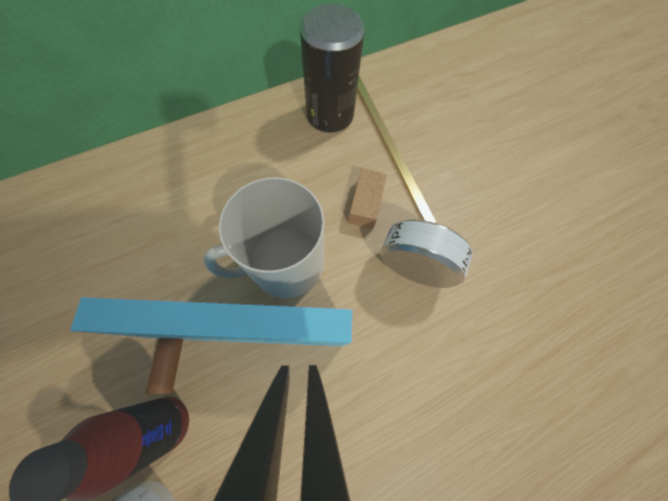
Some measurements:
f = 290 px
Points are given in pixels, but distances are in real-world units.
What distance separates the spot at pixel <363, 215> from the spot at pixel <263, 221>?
11.0 cm

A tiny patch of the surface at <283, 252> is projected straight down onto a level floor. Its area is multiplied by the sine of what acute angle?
90 degrees

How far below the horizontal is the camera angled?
70 degrees

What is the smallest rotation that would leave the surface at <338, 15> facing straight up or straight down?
0 degrees

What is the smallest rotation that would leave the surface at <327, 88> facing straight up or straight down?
90 degrees

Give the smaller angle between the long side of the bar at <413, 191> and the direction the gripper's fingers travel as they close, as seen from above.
71 degrees

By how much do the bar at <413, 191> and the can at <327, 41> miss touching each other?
2.0 cm

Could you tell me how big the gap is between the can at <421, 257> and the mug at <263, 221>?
5.8 cm

